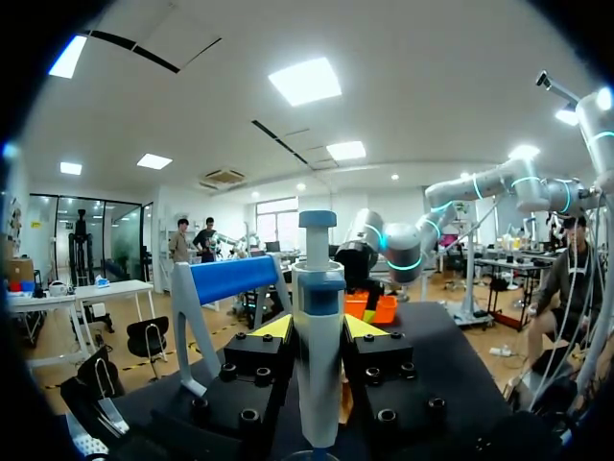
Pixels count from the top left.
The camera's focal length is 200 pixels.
Query: How far away does the blue-and-white pipette at (317,318) sit from the point where this was shot? Give it in feet.
Result: 0.3
Query: What depth would a depth sensor at the camera report for the surface at (293,79)? Give it in feet.
Result: 4.8
Query: How far is the blue-and-white pipette at (317,318) located from the surface at (247,115)? Give it in feet.
Result: 8.7
